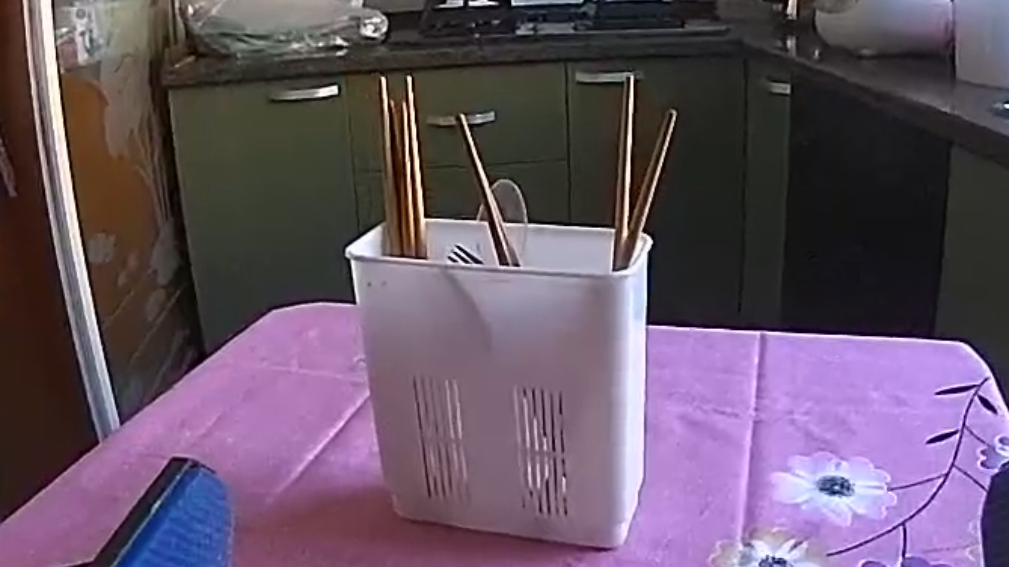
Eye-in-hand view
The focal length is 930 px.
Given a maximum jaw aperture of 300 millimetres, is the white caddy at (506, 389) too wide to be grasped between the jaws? no
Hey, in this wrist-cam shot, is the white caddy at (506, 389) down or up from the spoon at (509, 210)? down
